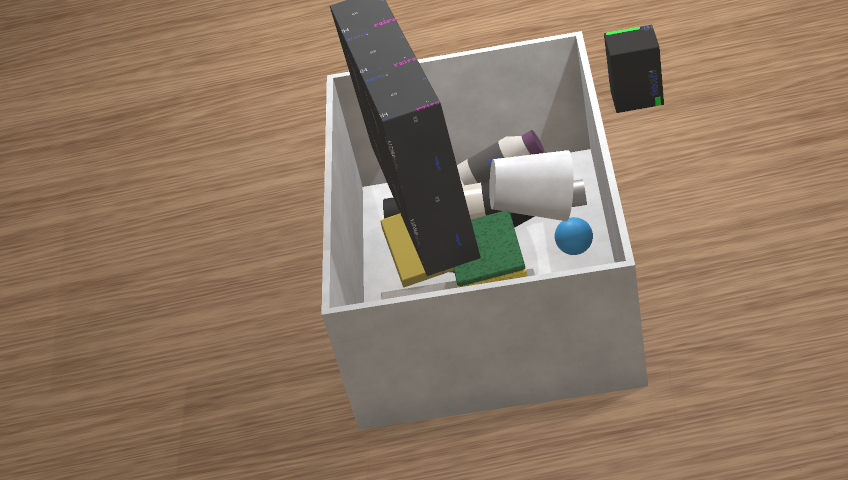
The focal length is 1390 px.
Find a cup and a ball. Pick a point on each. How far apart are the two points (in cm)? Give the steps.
Cup: at (533, 185), depth: about 144.6 cm
Ball: at (573, 236), depth: about 153.9 cm
Offset in the image plane: about 7.4 cm
Depth offset = 153.9 - 144.6 = 9.3 cm
Distance = sqrt(offset in the image plane^2 + depth offset^2) = sqrt(7.4^2 + 9.3^2) = 11.9 cm
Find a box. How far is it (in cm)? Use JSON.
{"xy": [407, 133], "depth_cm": 130.4}
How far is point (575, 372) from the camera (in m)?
1.392
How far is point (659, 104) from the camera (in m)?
1.746
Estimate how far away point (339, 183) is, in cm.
153.2
